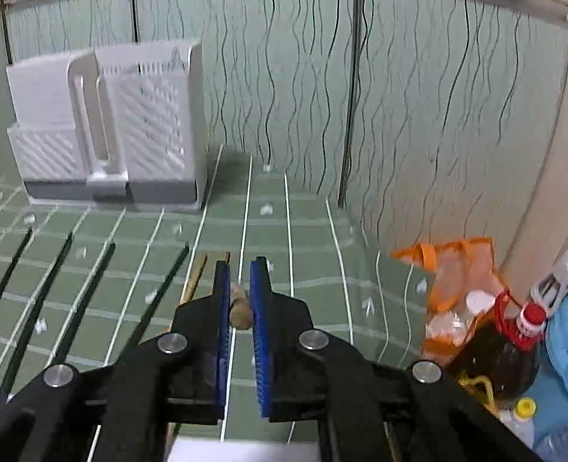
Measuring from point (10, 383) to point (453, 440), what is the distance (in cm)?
30.1

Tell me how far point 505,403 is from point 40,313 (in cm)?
64.4

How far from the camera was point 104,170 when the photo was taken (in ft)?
1.260

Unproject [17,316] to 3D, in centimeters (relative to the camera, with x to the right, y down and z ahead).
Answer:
(-23.9, 8.8, 26.4)

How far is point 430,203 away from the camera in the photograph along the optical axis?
0.723 meters

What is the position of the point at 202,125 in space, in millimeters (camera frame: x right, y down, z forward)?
(-92, -119, 393)

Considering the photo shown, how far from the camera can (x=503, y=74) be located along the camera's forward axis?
539 millimetres

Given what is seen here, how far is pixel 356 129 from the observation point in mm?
665

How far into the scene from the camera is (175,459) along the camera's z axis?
197mm

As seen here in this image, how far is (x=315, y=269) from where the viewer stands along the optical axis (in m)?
0.349

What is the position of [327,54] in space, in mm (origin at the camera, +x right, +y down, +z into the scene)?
(87, -313, 602)

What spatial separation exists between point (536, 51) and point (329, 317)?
0.617 meters

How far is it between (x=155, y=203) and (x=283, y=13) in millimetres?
421

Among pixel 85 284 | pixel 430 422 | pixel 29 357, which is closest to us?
pixel 430 422

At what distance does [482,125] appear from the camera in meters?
0.604

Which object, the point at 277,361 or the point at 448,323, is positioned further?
the point at 448,323

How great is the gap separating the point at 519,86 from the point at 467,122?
131 mm

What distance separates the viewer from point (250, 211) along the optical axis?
429mm

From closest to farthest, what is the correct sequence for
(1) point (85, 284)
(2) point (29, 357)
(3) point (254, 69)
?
(2) point (29, 357) < (1) point (85, 284) < (3) point (254, 69)

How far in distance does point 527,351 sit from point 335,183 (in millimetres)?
503

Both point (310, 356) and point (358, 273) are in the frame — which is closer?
point (310, 356)

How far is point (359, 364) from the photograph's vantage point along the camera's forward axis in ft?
0.258
